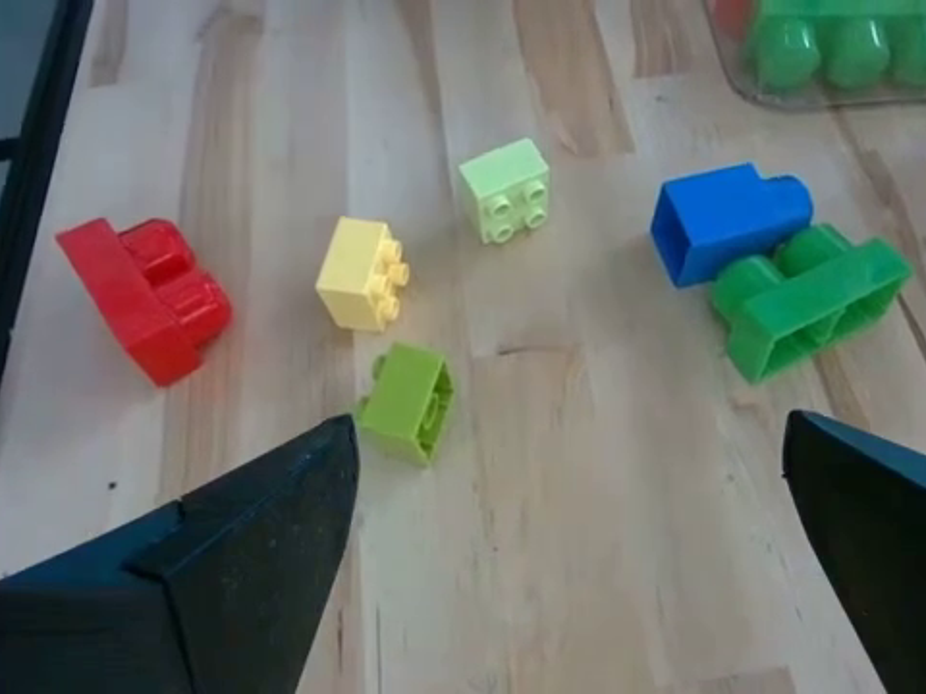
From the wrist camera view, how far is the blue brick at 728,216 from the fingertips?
approximately 159 mm

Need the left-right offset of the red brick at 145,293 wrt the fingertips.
left 150 mm

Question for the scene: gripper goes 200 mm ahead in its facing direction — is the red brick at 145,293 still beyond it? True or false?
false

